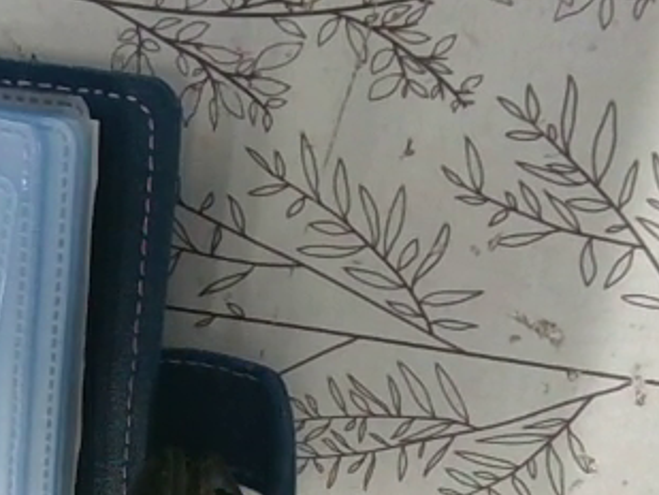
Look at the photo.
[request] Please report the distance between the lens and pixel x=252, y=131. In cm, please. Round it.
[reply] 14
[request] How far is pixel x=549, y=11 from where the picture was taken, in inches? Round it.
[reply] 5
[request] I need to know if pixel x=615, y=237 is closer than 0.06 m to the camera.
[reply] no
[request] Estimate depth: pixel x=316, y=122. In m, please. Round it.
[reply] 0.14
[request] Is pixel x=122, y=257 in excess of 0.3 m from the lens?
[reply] no
